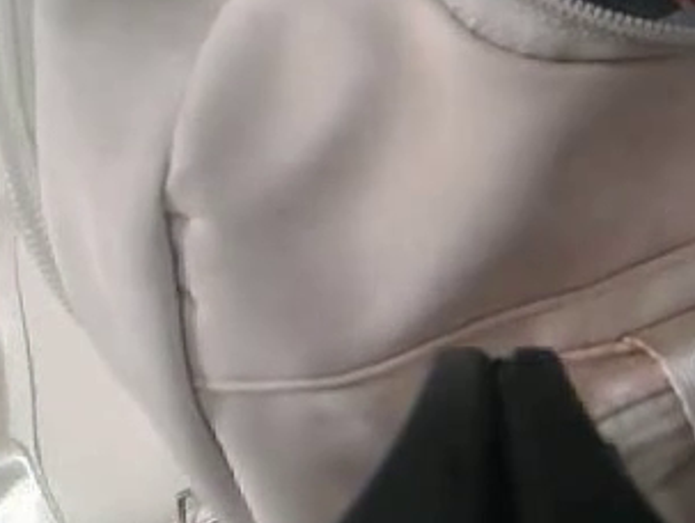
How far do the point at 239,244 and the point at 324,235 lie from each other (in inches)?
0.50

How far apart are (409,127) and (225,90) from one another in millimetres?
29

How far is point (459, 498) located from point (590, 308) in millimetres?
99

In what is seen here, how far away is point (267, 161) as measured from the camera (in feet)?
0.566

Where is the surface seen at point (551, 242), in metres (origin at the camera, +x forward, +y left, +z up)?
(0.178, -0.032, 0.003)

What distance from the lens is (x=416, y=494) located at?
8.9cm

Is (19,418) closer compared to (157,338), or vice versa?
(157,338)

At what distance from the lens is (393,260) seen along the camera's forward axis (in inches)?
6.82

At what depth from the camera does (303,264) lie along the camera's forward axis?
0.175 meters

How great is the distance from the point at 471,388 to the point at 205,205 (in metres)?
0.079

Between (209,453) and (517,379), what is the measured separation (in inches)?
3.47

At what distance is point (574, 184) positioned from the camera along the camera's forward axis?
0.572 feet

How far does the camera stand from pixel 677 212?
18.9 centimetres

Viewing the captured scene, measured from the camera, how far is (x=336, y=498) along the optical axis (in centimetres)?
18.1

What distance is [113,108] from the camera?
192mm

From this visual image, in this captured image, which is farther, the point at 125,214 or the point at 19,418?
the point at 19,418

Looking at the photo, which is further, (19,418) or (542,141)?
(19,418)

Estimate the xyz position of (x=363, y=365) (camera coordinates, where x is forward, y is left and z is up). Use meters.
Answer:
(0.176, -0.003, -0.016)

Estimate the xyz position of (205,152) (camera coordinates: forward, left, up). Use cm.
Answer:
(17.3, 2.1, 1.6)

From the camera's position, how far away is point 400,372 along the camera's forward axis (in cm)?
17.6
